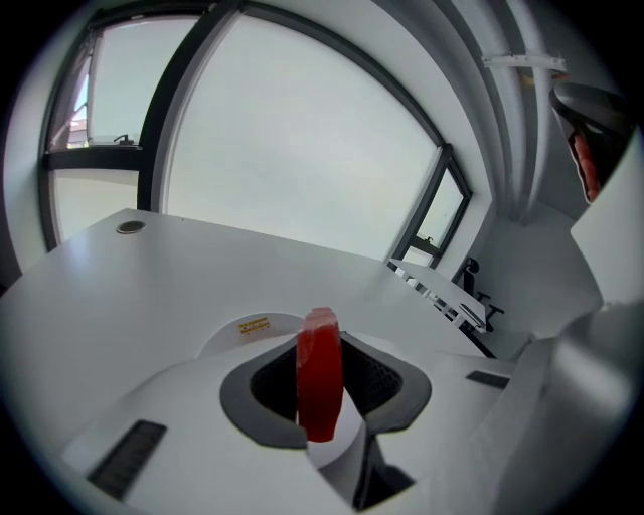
Q: distance between the spot at (365, 254) and the spot at (405, 179)?
A: 0.641 m
B: 0.427 m
A
Please give distance of the spot at (460, 244) from the spot at (371, 203).
A: 0.745 m
B: 1.396 m
C: 0.397 m
B
Which is farther from the spot the photo was taken from, the spot at (265, 277) or the spot at (405, 179)?
A: the spot at (265, 277)
B: the spot at (405, 179)
B
Tell me how much more distant the spot at (460, 244) is than the spot at (371, 203).
A: 0.482 m
B: 0.154 m
C: 0.852 m
D: 0.272 m
A
checking depth order, the spot at (239, 167) or the spot at (365, 254) nearer the camera?
A: the spot at (239, 167)
B: the spot at (365, 254)
A
